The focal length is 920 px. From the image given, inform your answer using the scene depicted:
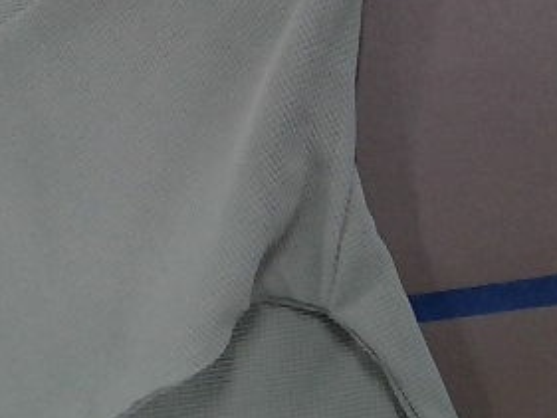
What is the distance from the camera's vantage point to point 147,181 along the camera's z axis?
349mm

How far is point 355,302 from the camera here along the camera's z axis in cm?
31.6

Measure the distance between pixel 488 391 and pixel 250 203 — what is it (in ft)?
0.333

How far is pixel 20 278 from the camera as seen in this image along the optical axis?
35.6cm

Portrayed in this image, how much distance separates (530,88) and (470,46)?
2.4 cm

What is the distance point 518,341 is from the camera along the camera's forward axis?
320 mm

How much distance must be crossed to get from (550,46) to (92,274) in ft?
0.601

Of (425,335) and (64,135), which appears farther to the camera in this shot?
(64,135)

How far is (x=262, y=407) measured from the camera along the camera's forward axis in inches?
12.94

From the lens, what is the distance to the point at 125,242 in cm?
34.7

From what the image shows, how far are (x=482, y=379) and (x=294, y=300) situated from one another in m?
0.068

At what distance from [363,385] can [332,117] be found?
0.306 ft

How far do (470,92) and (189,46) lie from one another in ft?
0.342

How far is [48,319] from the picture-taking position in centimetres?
35.0

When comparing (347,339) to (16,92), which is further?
(16,92)

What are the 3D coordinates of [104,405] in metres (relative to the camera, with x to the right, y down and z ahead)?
(-0.065, 0.074, 0.340)

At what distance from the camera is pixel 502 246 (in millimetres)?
323

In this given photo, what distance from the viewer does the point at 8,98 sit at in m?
0.365

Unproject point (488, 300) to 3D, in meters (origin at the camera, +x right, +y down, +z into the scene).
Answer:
(0.070, 0.031, 0.323)

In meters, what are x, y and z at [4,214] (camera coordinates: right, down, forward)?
(-0.110, 0.003, 0.360)

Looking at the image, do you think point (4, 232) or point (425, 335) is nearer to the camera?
point (425, 335)
